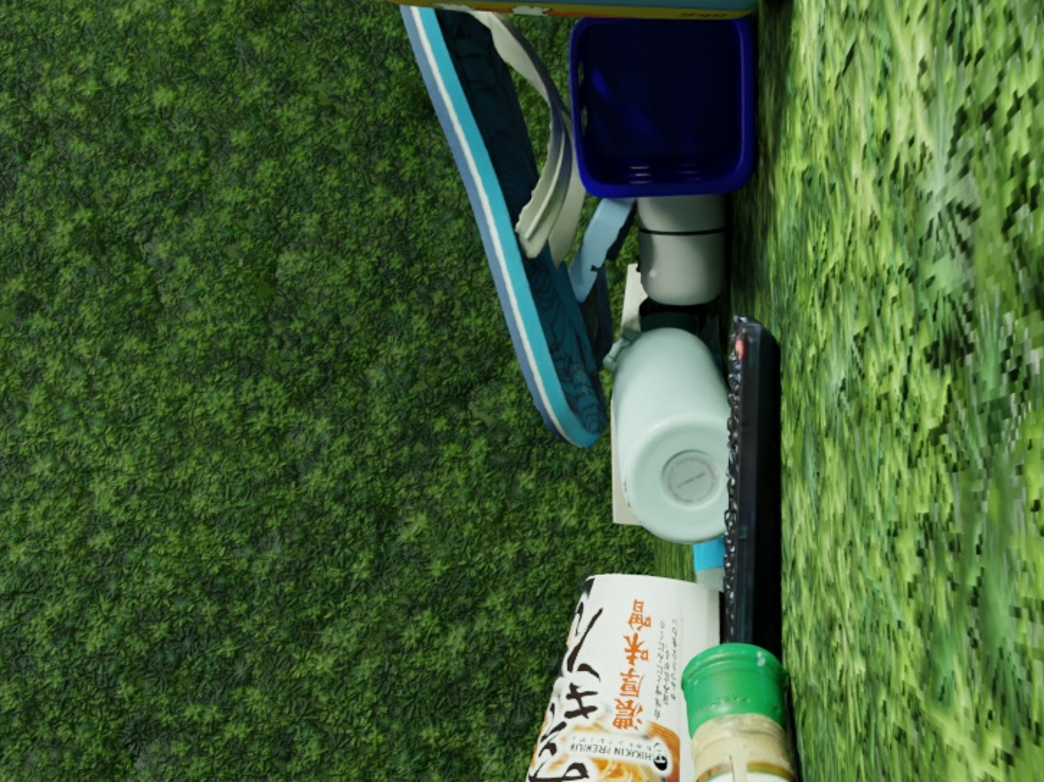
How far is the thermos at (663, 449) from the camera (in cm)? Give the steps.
Edge pixels: (670, 328), (670, 541)
Actual span across the line of sight ≈ 11.4 cm
Span in the image = 541 − 328 = 213 px
Focal length ≈ 1320 px
Distance from the camera = focal length × actual span / span in the image = 1320 × 11.4 / 213 = 70.6 cm
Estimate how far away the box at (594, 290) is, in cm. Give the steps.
Edge pixels: (620, 199), (595, 362)
Actual span across the line of sight ≈ 10.4 cm
Span in the image = √((620 − 595)² + (362 − 199)²) = 165 px
Distance from the camera = focal length × actual span / span in the image = 1320 × 10.4 / 165 = 83.2 cm
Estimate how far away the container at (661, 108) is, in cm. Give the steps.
Edge pixels: (570, 107), (755, 107)
Actual span across the line of sight ≈ 9.1 cm
Span in the image = 755 − 570 = 185 px
Distance from the camera = focal length × actual span / span in the image = 1320 × 9.1 / 185 = 64.9 cm
